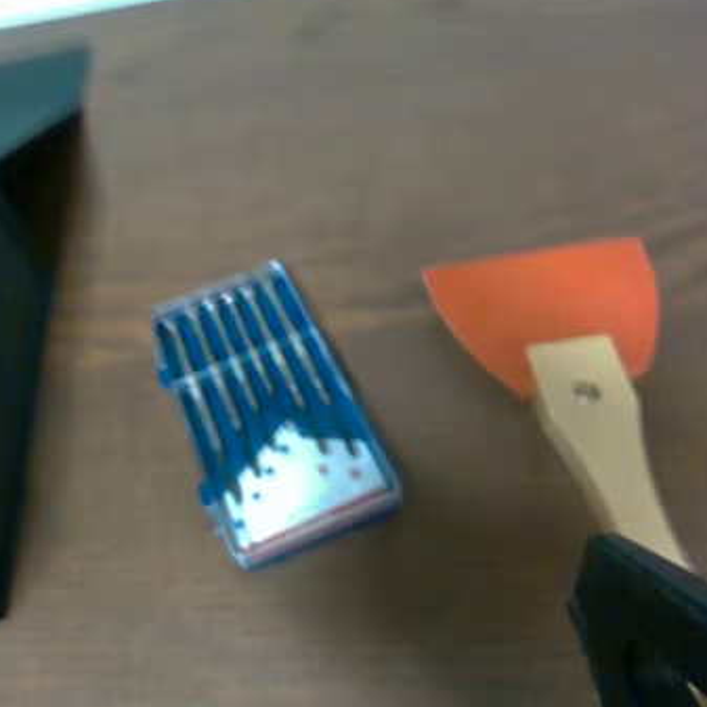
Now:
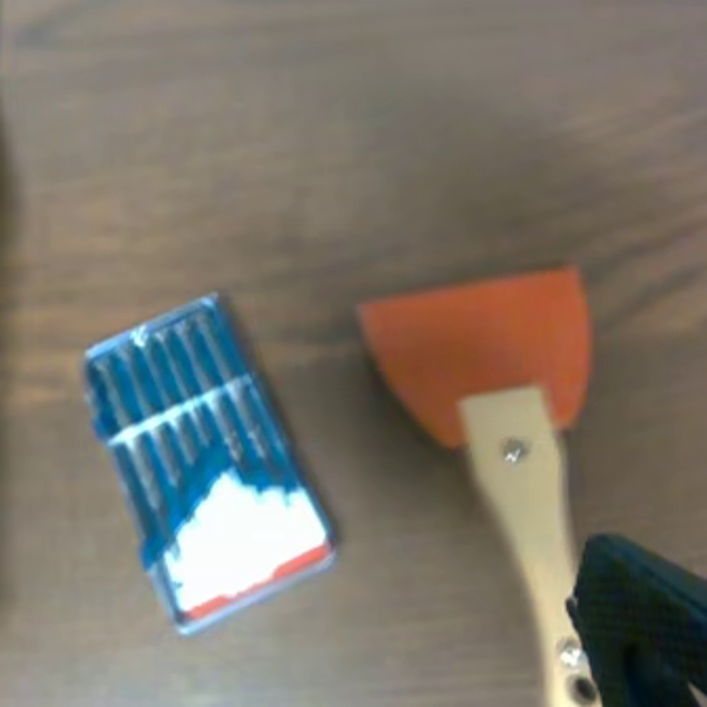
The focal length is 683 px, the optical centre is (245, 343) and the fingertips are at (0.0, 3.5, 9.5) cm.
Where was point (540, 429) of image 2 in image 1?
[613, 373]
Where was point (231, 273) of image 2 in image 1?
[295, 253]
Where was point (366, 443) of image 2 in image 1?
[430, 397]
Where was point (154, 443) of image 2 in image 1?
[218, 389]
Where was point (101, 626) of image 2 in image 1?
[155, 564]
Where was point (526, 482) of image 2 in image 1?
[601, 422]
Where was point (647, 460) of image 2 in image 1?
out of view
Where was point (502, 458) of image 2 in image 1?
[574, 400]
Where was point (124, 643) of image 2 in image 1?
[178, 581]
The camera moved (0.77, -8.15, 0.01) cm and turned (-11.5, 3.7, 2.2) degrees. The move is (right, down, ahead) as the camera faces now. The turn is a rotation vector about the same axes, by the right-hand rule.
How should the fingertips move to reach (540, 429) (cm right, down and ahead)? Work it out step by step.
Match in image 1: (613, 373)
Lens distortion: small
Without the rotation = (613, 373) rotated by (11.5, -3.7, -2.2) degrees = (560, 223)
Disparity in y = 223 - 429 = -206 px
Pixels from centre = 223 - 343 = -120 px
Depth = (focal length * move down - pixels from centre * move ahead) / disparity = (683 * (-8.15) - (-120) * 0.01) / (-206) = (-5566.45 - (-1.2)) / (-206) = -5565.25 / (-206) = 27.0 cm
Right of the camera = (x - centre x) * depth / focal length = (540 - 245) * 27.0 / 683 = 11.7 cm
Down from the camera = (y - centre y) * depth / focal length = (429 - 343) * 27.0 / 683 = 3.4 cm
From the fingertips = (right, down, depth) - fingertips = (11.7, 3.4, 27.0) - (0.0, 3.5, 9.5) = (11.7, -0.1, 17.5) cm
Between the fingers? no
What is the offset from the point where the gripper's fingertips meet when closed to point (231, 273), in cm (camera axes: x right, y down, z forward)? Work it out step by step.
Match in image 1: (295, 253)
Lens distortion: small
Without the rotation = (295, 253) rotated by (11.5, -3.7, -2.2) degrees = (246, 107)
Disparity in y = 107 - 273 = -166 px
Pixels from centre = 107 - 343 = -236 px
Depth = (focal length * move down - pixels from centre * move ahead) / disparity = (683 * (-8.15) - (-236) * 0.01) / (-166) = (-5566.45 - (-2.36)) / (-166) = -5564.09 / (-166) = 33.5 cm
Right of the camera = (x - centre x) * depth / focal length = (231 - 245) * 33.5 / 683 = -0.7 cm
Down from the camera = (y - centre y) * depth / focal length = (273 - 343) * 33.5 / 683 = -3.4 cm
From the fingertips = (right, down, depth) - fingertips = (-0.7, -3.4, 33.5) - (0.0, 3.5, 9.5) = (-0.7, -6.9, 24.0) cm
Between the fingers? no
